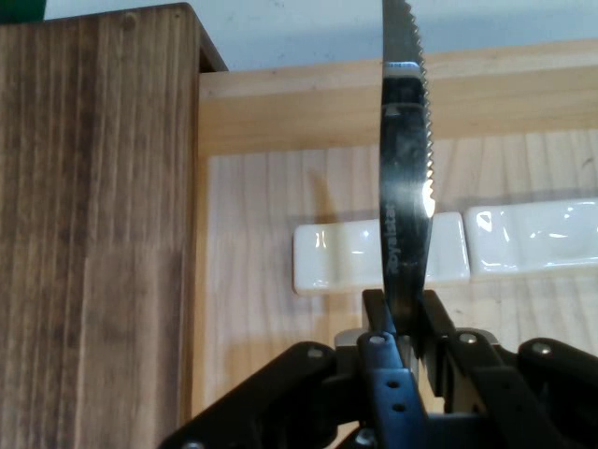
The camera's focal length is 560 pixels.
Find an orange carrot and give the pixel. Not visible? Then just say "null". null
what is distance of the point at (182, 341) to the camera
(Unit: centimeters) It's 27 centimetres away.
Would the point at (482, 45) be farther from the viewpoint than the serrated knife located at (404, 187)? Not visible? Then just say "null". Yes
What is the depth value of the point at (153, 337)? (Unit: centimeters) Close to 27 centimetres.
